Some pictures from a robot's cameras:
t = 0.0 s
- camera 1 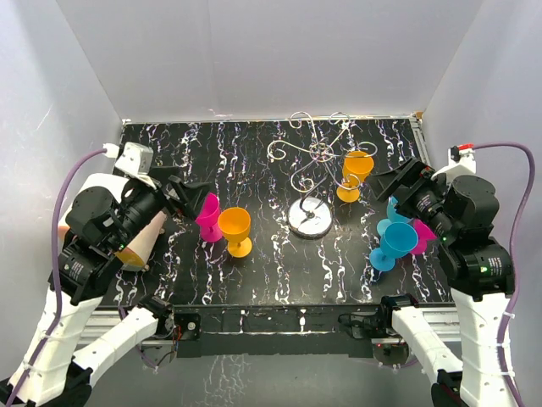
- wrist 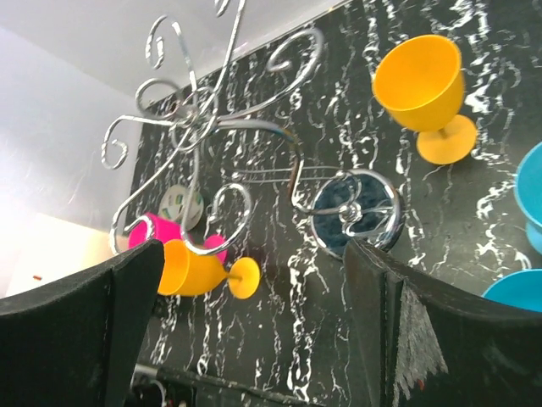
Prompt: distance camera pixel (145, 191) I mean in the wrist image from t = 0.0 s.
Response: 35.6 inches

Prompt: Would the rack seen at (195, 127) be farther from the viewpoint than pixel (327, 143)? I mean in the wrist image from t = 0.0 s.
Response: no

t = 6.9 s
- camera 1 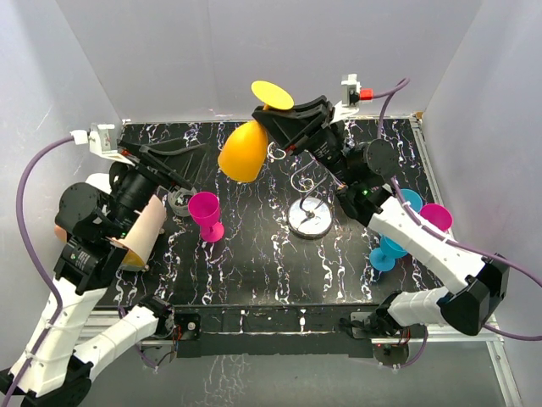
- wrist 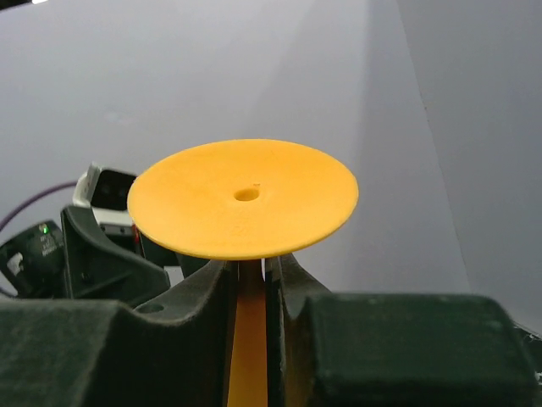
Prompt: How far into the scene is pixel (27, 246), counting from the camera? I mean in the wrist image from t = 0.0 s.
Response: 24.9 inches

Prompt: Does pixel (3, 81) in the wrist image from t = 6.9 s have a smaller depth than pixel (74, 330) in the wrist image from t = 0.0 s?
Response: no

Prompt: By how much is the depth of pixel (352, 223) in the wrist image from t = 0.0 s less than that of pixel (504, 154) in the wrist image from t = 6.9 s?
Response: 5.9 inches

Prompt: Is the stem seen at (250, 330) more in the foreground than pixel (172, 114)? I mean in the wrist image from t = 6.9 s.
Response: yes

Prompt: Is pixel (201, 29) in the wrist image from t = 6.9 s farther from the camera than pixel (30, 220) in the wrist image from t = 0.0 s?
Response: no

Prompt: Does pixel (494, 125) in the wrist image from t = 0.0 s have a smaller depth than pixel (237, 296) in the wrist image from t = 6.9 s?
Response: no

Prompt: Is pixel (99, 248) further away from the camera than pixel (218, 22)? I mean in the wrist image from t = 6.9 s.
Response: no

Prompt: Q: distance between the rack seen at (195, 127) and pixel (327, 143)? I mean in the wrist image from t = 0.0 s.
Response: 13.9 inches

